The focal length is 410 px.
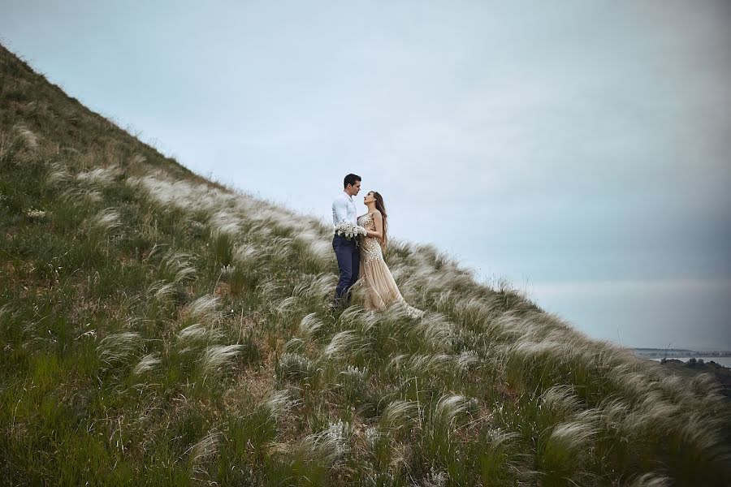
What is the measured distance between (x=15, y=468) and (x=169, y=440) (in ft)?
3.17

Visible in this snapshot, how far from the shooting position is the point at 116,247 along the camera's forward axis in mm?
6609

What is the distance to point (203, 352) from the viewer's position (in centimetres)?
444

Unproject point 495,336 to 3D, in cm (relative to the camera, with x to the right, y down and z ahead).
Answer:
(209, 149, 652)

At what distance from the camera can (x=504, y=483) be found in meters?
3.26

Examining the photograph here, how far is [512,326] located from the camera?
23.6 feet

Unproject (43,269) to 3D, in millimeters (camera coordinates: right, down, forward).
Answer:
(-4237, 337, 5348)

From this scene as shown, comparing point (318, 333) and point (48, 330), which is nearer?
point (48, 330)

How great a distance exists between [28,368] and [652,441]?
5.81 m

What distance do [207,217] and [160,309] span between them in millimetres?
5156

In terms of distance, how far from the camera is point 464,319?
7070mm

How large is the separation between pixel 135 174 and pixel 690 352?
14.2 m

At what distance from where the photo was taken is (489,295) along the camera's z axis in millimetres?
9734

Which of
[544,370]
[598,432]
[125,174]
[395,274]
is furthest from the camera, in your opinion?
[125,174]

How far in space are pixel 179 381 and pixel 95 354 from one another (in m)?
0.85

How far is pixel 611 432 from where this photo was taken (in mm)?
3939

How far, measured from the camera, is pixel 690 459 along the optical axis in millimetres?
3580

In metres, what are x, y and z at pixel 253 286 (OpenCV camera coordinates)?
(-1.85, 0.70, 6.72)

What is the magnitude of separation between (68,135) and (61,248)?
10927 millimetres

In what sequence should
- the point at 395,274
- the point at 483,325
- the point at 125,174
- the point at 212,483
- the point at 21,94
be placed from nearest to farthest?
the point at 212,483
the point at 483,325
the point at 395,274
the point at 125,174
the point at 21,94

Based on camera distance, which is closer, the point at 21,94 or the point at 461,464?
the point at 461,464

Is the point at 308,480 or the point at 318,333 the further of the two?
the point at 318,333

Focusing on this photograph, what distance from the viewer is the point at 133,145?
1794 centimetres
